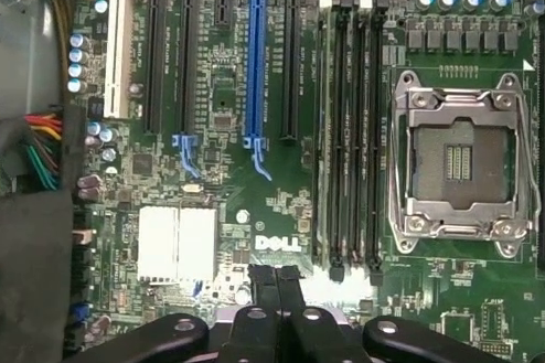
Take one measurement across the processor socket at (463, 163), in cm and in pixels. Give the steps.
Real size ≈ 8.3 cm
Edges: (461, 238), (466, 89)
Size in the image = √((466 − 461)² + (238 − 89)²) = 149 px
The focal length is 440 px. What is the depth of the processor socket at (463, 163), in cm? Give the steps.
Depth = focal length × real size / size in the image = 440 × 8.3 / 149 = 24.5 cm
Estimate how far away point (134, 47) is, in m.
0.27
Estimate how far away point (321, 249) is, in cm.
24.7
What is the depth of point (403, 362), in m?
0.09
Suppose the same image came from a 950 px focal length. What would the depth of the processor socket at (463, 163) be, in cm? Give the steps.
Depth = focal length × real size / size in the image = 950 × 8.3 / 149 = 52.9 cm
